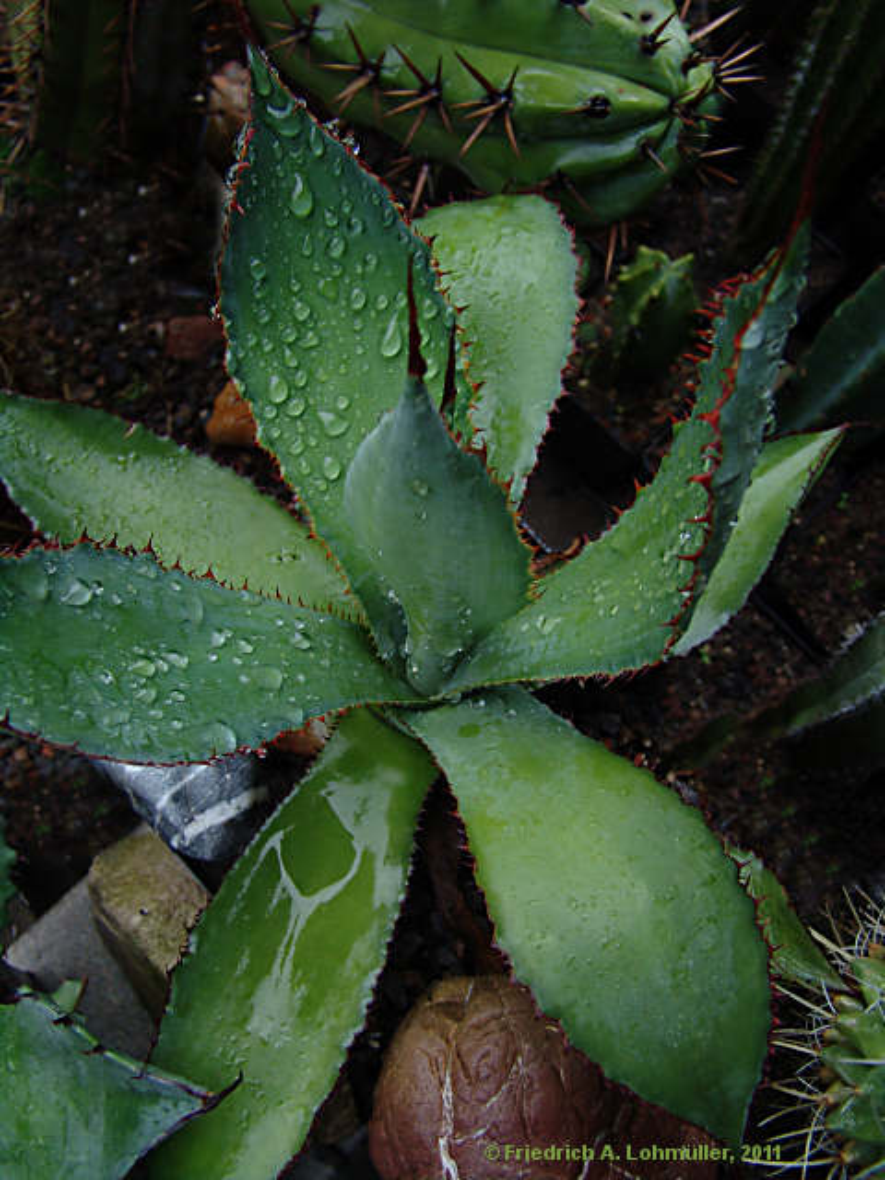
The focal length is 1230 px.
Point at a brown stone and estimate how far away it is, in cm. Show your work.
Position in the image: (144, 909)
Edges: (135, 832), (157, 1016)
Apparent size = √((157 − 135)² + (1016 − 832)²) = 185 px
Physical size ≈ 6.2 cm
Distance from the camera = focal length × physical size ÷ apparent size = 1230 × 6.2 ÷ 185 = 41.2 cm
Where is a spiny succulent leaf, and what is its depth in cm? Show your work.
Position in the image: (318, 297)
Edges: (255, 54), (343, 555)
Apparent size = √((343 − 255)² + (555 − 54)²) = 509 px
Physical size ≈ 14.1 cm
Distance from the camera = focal length × physical size ÷ apparent size = 1230 × 14.1 ÷ 509 = 34.1 cm
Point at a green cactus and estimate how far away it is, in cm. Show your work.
Position in the image: (644, 318)
Edges: (607, 380), (684, 255)
Apparent size = √((684 − 607)² + (380 − 255)²) = 147 px
Physical size ≈ 5.2 cm
Distance from the camera = focal length × physical size ÷ apparent size = 1230 × 5.2 ÷ 147 = 43.5 cm
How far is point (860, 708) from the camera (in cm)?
38.4
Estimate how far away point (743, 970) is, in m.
0.288
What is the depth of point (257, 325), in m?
0.340
